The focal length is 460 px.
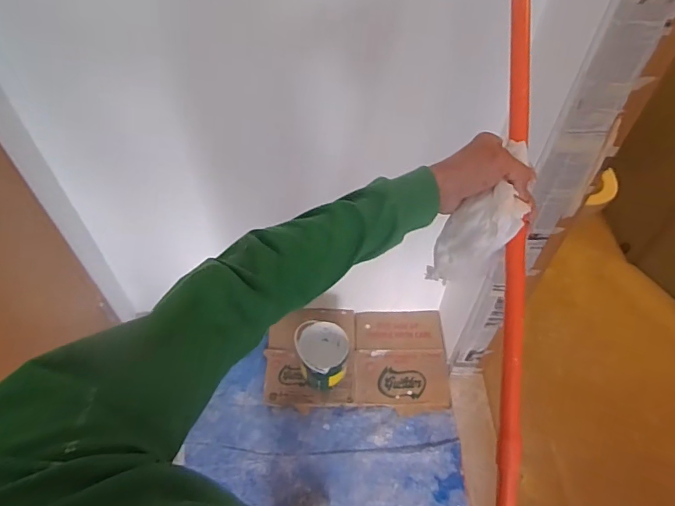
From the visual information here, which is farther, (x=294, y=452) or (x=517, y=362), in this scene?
(x=294, y=452)

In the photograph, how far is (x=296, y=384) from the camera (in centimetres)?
164.6

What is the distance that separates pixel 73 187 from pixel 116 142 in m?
0.207

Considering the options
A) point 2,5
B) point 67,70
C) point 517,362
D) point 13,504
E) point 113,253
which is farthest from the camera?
point 113,253

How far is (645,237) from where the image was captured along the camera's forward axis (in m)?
2.076

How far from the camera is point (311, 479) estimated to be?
56.27 inches

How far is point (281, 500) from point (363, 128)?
3.662 ft

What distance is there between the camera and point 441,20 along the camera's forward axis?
1039 millimetres

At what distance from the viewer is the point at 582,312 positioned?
1.905m

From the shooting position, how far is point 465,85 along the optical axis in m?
1.096

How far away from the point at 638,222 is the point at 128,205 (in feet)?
7.079

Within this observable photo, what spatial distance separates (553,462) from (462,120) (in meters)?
1.222

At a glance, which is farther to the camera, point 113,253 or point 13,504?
point 113,253

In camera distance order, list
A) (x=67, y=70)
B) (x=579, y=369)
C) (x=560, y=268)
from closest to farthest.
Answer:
(x=67, y=70) < (x=579, y=369) < (x=560, y=268)

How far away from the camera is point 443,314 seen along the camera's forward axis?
1.739 m

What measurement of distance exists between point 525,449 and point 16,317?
1606 millimetres

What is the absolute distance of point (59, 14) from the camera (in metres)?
1.106

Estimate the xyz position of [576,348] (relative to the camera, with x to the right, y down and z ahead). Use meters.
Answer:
(0.950, 0.380, 1.830)

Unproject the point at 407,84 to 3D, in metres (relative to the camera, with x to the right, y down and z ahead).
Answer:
(0.169, -0.410, 1.123)

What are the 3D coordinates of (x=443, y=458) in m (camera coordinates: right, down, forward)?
(0.342, 0.663, 1.488)

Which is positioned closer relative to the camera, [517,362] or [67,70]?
[517,362]

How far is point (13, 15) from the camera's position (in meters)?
1.093

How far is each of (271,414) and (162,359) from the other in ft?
4.531
